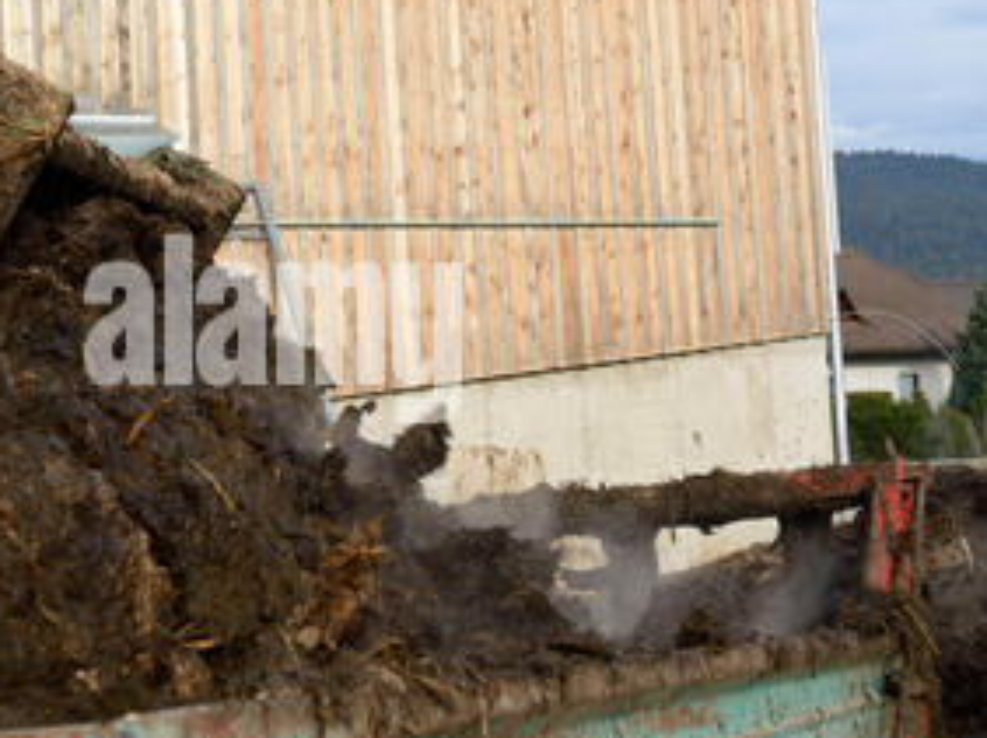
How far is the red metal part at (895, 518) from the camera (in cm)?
458.0
